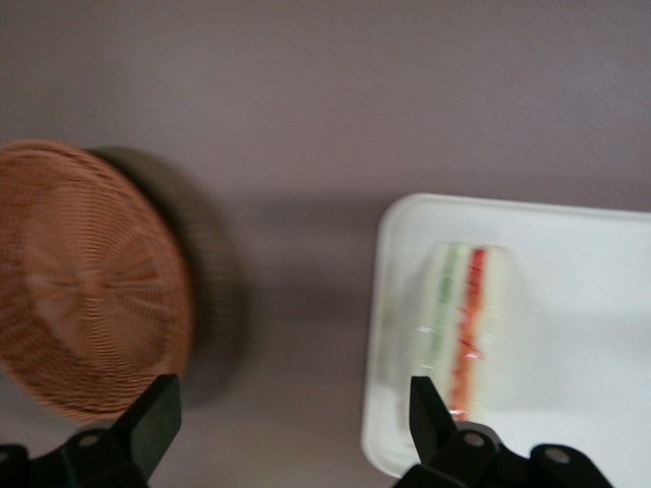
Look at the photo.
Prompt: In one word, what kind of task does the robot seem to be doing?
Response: Sorting

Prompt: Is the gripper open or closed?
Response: The gripper is open, with its two fingers spread apart.

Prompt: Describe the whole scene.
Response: A round brown woven basket sits on the left of a plain greyish surface, and a white tray sits on the right. On the tray is what looks like a wrapped sandwich with green and red-orange filling. Two black gripper fingers reach in from the bottom of the view.

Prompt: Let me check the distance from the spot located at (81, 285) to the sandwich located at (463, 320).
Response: 0.396 meters

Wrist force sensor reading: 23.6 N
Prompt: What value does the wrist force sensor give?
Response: The wrist force sensor reads 23.6 N.

